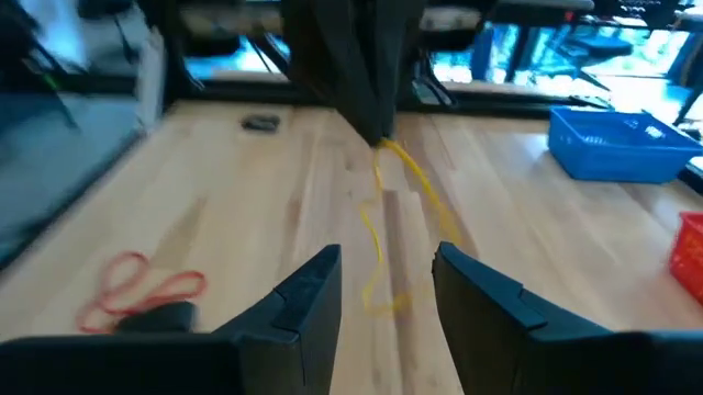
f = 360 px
In the left-right direction, the blue basket at pixel column 611, row 146 is displaced from the claw by 28.7 centimeters to the right.
The red basket at pixel column 687, row 254 is located 35.0 centimeters from the end effector's fingertips.
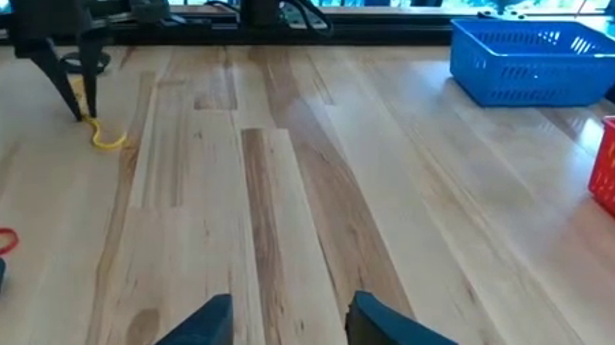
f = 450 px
In the left-right direction, the blue basket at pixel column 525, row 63 is displaced from the claw by 24.8 centimeters to the right.
